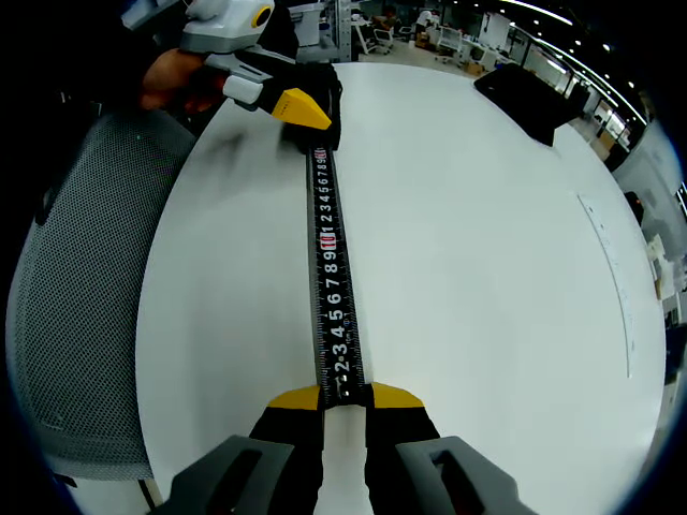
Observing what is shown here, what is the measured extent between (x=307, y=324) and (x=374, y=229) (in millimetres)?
84

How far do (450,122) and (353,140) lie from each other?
145 mm

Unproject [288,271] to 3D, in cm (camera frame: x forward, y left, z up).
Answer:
(15.5, 4.1, 0.0)

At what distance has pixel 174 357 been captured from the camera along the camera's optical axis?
12.8 cm

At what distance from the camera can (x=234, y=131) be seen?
0.243 metres

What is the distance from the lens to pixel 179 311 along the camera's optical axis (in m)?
0.143

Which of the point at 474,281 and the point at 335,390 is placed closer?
the point at 335,390

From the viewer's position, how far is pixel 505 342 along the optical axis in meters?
0.128

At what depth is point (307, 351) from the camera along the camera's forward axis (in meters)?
0.132

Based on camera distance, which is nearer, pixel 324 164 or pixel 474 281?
pixel 474 281

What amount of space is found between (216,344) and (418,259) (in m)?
0.156

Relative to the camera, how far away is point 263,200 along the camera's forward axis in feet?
0.604

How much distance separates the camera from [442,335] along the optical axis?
0.438 ft

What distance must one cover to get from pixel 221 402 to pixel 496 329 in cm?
19.7

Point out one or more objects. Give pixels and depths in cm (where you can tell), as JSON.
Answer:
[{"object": "blade", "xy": [330, 279], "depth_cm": 13.1}, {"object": "case", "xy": [323, 107]}]

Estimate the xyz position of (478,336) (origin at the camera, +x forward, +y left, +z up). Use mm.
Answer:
(131, -89, -44)

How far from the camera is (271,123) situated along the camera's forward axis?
241 mm

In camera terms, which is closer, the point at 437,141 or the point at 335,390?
the point at 335,390
